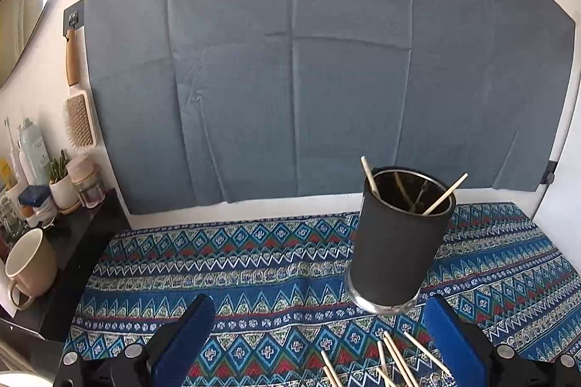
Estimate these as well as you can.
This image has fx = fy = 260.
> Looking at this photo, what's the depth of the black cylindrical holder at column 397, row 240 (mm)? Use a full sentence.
In camera coordinates, the black cylindrical holder at column 397, row 240 has a depth of 263mm.
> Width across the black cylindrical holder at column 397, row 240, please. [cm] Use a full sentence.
The span of the black cylindrical holder at column 397, row 240 from edge to edge is 9.9cm.
